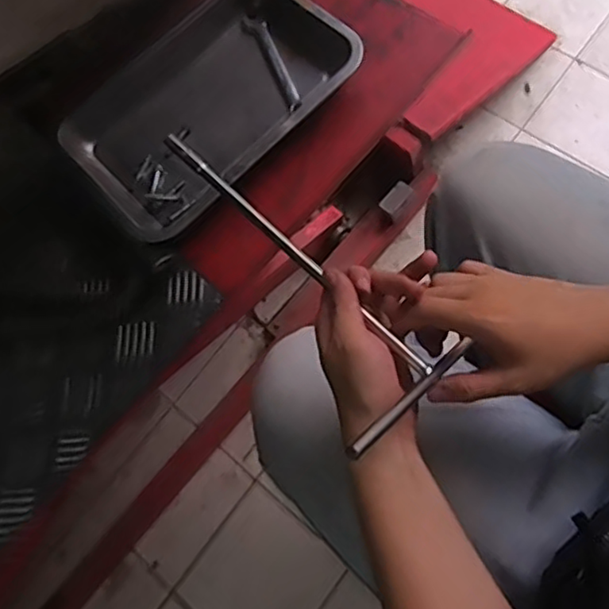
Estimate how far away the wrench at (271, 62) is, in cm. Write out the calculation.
Opposite edges: (249, 16), (299, 108)
Real size across the line of sight ≈ 11.9 cm
Size in the image = √((299 - 249)² + (108 - 16)²) = 105 px
Focal length ≈ 620 px
Distance = focal length × real size / size in the image = 620 × 11.9 / 105 = 70.3 cm
